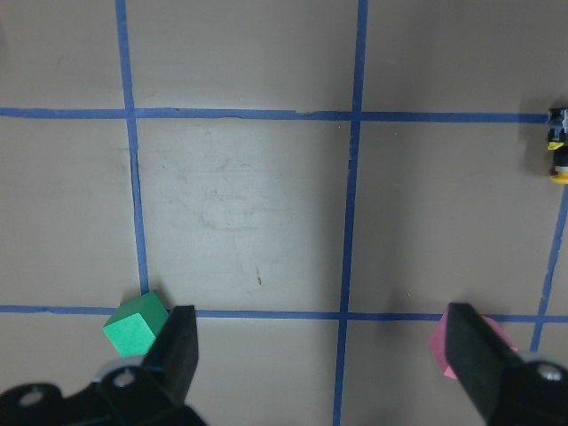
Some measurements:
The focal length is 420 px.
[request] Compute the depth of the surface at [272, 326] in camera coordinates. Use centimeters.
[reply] Approx. 51.1 centimeters
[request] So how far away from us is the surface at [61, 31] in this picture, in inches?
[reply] Approx. 16.4 inches
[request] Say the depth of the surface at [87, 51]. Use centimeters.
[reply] Approx. 42.1 centimeters
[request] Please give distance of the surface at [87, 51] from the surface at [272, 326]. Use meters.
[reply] Approx. 0.367 meters
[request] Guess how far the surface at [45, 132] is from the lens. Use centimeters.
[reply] Approx. 44.4 centimeters
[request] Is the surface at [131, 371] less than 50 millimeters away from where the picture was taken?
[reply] No
